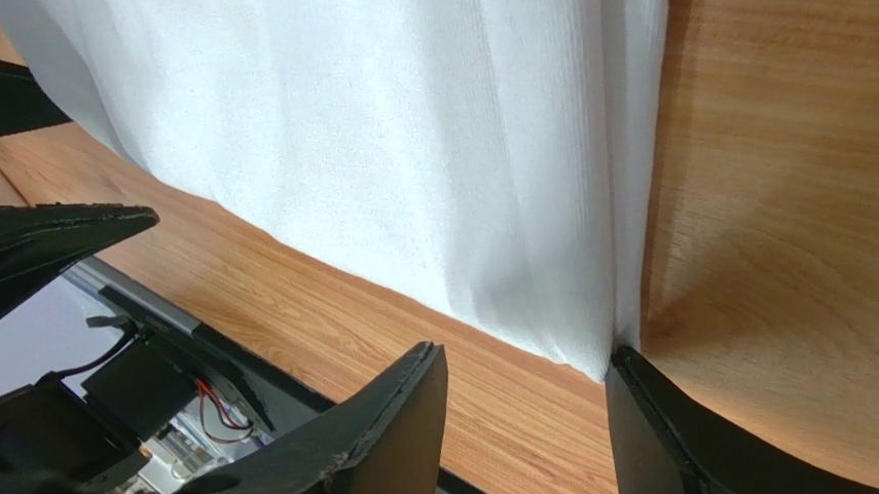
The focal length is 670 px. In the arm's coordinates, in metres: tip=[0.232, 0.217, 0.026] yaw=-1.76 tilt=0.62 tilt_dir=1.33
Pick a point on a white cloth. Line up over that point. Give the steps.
White cloth: at (375, 74)
Going straight down, the gripper lands at: (536, 340)
Gap right in the picture ≈ -0.037 m
Gap up in the picture ≈ 0.056 m
Picture right, in the arm's axes = (cos(yaw), sin(yaw)) = (cos(-1.76), sin(-1.76)) = (-0.188, -0.982)
Picture up, in the arm's axes = (-sin(yaw), cos(yaw)) = (0.982, -0.188)
Move = gap right · picture right + gap up · picture up = -0.037 · (-0.188, -0.982) + 0.056 · (0.982, -0.188) = (0.062, 0.026) m
Target = tip + move = (0.232, 0.217) + (0.062, 0.026) = (0.294, 0.243) m
Length of the move = √(0.062² + 0.026²) = 0.067 m
Lined up before moving (within 0.02 m)? 0.067 ≥ 0.02, so no
